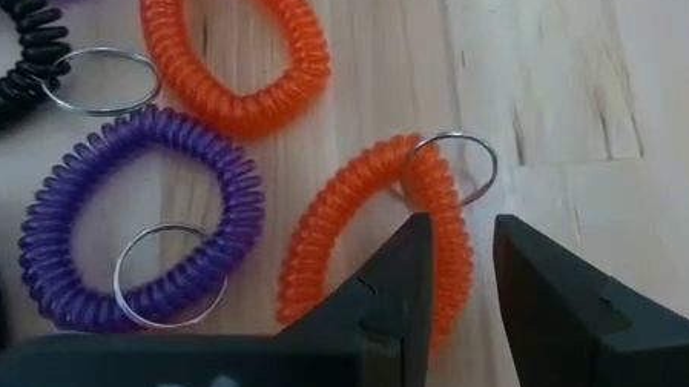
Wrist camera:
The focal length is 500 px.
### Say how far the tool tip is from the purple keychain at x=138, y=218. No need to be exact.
about 8 cm

